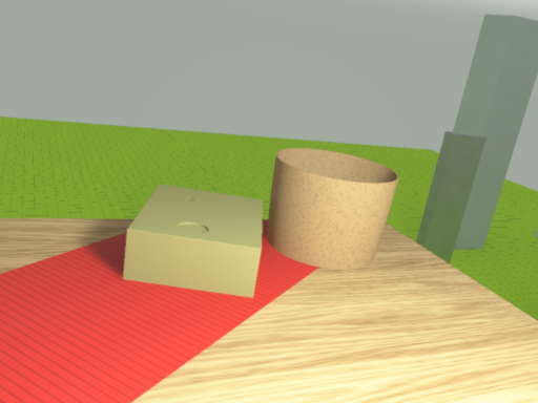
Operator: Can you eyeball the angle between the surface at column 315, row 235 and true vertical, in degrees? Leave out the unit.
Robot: 4
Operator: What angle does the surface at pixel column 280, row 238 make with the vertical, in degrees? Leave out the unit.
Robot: 4
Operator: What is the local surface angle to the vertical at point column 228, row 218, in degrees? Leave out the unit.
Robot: 90
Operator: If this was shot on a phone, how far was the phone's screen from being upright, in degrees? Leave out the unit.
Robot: 18
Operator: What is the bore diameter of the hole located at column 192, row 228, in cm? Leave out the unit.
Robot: 4
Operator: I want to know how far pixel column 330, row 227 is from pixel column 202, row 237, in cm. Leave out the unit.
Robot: 21
